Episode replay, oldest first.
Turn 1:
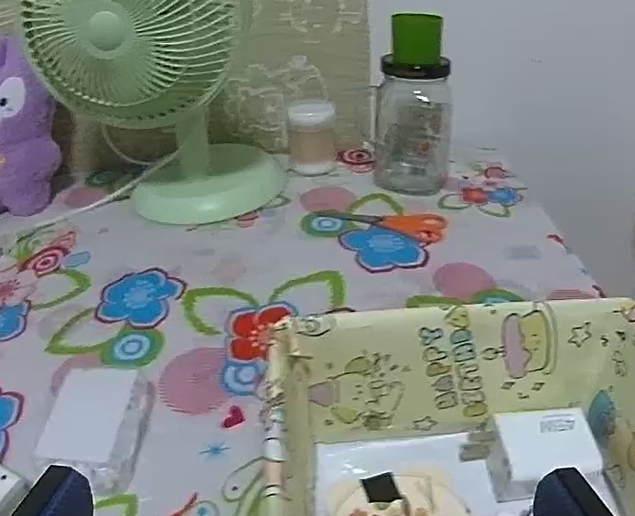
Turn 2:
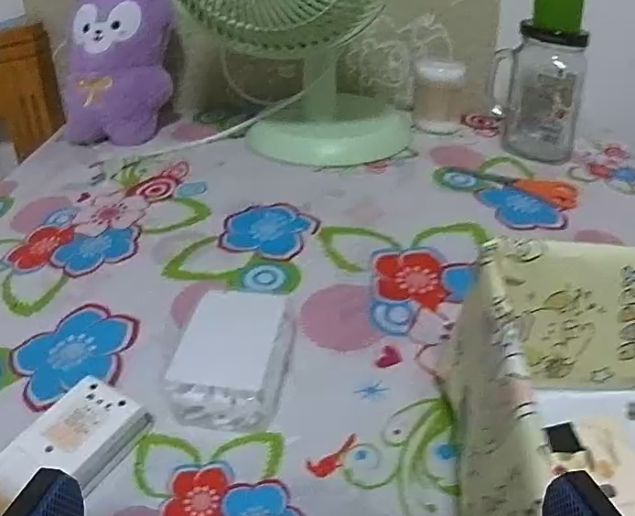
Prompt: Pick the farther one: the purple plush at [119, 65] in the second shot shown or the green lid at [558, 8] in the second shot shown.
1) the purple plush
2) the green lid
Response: 1

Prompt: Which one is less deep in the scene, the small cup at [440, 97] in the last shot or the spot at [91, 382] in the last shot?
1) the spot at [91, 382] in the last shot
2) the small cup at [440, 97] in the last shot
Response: 1

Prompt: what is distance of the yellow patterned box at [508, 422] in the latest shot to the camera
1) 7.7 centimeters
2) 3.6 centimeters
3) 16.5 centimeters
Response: 3

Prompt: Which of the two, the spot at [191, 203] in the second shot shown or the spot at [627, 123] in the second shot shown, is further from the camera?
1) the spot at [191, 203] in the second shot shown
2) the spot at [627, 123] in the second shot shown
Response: 2

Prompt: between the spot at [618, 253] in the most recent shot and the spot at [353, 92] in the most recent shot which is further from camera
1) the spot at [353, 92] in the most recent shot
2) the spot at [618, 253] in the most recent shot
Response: 1

